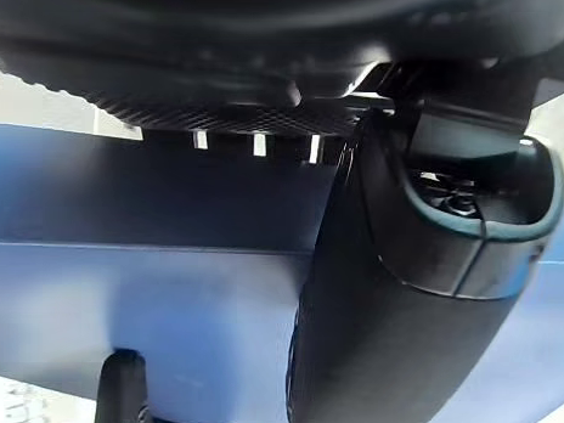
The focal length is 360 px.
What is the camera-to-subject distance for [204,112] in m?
0.09

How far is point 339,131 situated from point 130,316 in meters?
0.08

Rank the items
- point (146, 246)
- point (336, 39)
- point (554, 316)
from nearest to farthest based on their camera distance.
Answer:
point (336, 39)
point (146, 246)
point (554, 316)

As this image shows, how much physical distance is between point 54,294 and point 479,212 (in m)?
0.10

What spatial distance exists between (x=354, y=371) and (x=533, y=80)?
0.174ft

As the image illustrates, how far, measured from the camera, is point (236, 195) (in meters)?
0.10

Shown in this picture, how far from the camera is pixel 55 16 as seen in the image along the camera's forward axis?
48 millimetres

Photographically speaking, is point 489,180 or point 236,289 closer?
point 489,180

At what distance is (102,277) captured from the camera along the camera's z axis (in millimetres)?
94

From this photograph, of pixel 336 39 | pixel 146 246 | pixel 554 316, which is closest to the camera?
pixel 336 39

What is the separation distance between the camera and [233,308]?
0.10 m

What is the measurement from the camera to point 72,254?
0.09 m

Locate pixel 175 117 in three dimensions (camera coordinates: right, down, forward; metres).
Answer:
(-0.025, -0.022, 0.088)

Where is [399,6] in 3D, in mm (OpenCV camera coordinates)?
(13, -23, 44)

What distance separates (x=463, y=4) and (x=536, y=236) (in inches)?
1.17

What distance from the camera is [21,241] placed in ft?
0.27

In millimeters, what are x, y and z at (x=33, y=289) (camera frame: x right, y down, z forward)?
(-66, 21, 97)

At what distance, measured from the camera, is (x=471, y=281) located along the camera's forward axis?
0.05 m

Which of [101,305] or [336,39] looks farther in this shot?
[101,305]

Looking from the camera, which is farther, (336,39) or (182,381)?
(182,381)

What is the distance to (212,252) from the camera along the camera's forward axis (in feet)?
0.29

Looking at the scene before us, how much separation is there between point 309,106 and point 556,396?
0.545 feet
